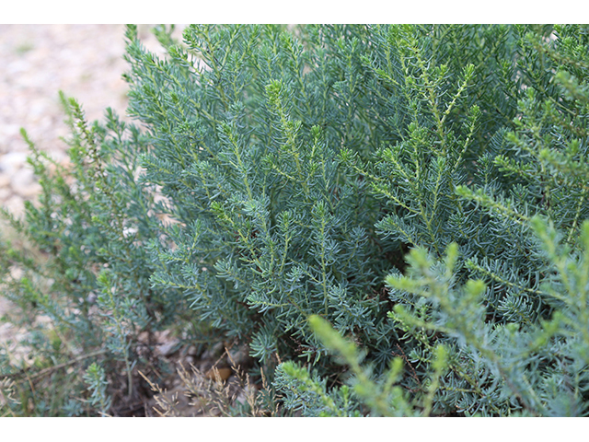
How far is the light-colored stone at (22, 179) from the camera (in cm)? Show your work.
Edges: (10, 184), (38, 184)
Real size ≈ 23.1 cm
Apparent size = 38 − 10 = 28 px
Focal length ≈ 470 px
Distance from the camera = focal length × real size / apparent size = 470 × 23.1 / 28 = 387.8 cm
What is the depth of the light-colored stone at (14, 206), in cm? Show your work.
Edges: (1, 205), (24, 205)
Real size ≈ 19.0 cm
Apparent size = 24 − 1 = 23 px
Distance from the camera = focal length × real size / apparent size = 470 × 19.0 / 23 = 388.3 cm
